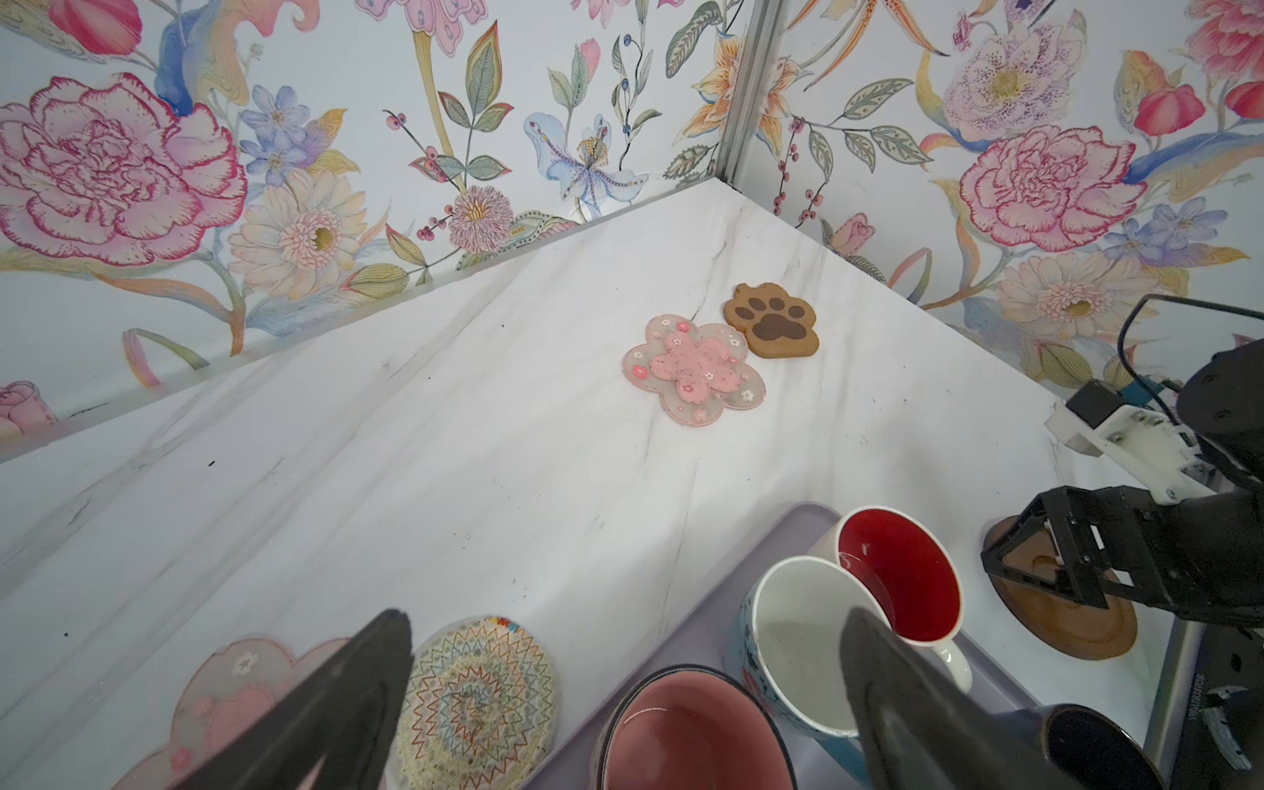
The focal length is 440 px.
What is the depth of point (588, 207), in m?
0.69
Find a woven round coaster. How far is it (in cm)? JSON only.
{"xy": [476, 731], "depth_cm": 28.5}
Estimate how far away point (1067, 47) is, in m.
0.45
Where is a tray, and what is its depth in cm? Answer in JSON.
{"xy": [695, 643], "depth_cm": 32.3}
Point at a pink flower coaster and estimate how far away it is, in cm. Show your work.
Pixel: (691, 366)
Endpoints: (648, 324), (744, 409)
Size in pixels = sqrt((744 - 648)^2 + (409 - 324)^2) = 128 px
Physical size: about 14.5 cm
Depth = focal length * physical size / size in pixels = 440 * 14.5 / 128 = 49.8 cm
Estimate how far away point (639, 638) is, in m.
0.33
